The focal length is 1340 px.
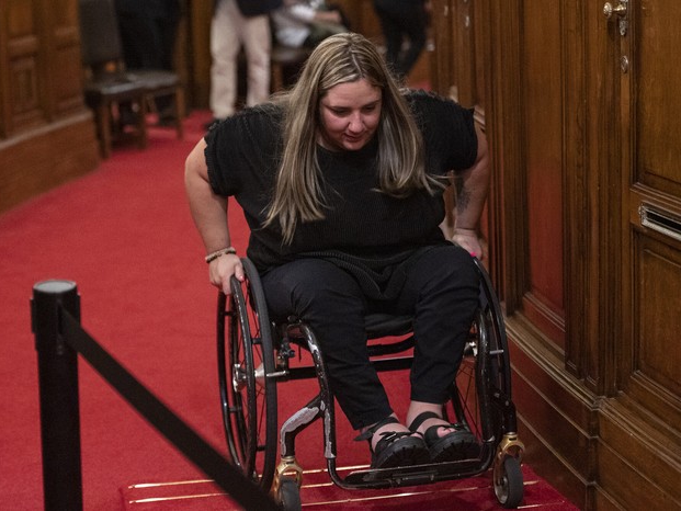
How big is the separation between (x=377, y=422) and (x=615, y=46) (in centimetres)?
94

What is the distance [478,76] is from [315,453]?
139 centimetres

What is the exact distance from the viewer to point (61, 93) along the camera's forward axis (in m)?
7.12

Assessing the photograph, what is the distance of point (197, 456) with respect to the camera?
1.93 m

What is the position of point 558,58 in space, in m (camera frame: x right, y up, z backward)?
(0.51, 0.46, -3.15)

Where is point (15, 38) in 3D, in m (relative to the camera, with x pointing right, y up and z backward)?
(-1.60, 1.07, -6.58)

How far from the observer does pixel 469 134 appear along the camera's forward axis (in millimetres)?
3140

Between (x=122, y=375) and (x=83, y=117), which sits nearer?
(x=122, y=375)

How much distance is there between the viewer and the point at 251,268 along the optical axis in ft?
9.61

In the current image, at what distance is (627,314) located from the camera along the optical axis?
2.90 metres

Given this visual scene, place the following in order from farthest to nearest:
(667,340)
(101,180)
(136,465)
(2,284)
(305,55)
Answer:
(305,55) > (101,180) > (2,284) > (136,465) > (667,340)

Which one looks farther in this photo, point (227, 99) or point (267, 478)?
point (227, 99)

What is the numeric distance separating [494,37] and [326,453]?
1405 mm

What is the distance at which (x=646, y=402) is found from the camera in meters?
2.88

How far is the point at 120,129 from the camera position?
8253 millimetres

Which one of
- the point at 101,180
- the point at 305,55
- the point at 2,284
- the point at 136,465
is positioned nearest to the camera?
the point at 136,465

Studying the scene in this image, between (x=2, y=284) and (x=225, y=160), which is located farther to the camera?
(x=2, y=284)

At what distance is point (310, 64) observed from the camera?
296cm

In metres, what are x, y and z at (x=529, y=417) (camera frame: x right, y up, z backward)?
(0.49, -0.42, -3.45)

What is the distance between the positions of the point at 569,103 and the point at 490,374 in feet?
2.14

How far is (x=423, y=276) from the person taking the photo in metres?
2.95

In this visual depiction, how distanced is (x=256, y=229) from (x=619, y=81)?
0.88 m

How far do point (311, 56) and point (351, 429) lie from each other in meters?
1.18
